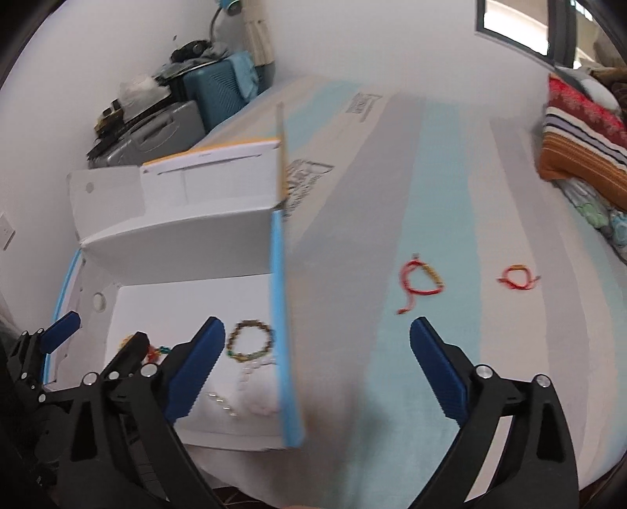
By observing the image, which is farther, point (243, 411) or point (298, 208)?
point (298, 208)

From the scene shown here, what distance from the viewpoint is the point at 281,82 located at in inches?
37.95

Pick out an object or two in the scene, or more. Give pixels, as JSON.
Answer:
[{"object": "smaller cord bracelet", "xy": [517, 278]}, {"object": "larger cord bracelet", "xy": [421, 280]}]

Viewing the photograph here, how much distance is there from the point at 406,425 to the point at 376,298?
17.2cm

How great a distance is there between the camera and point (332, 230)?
0.399 m

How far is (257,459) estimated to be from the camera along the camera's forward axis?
193 millimetres

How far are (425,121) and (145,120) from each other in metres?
1.010

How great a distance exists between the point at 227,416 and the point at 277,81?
4.534 feet

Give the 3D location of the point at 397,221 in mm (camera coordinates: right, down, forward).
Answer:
(139, -62, 414)

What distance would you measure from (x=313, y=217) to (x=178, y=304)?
0.879 ft

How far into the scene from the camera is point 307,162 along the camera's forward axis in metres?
0.553

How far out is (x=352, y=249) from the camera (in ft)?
1.217

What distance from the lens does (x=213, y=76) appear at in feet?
2.283

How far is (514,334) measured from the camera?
257 millimetres

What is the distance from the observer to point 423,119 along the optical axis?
2.371ft

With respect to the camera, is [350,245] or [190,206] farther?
[190,206]

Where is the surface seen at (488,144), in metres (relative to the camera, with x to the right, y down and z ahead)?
(0.596, -0.392, 0.634)

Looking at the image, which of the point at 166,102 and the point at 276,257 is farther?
the point at 166,102
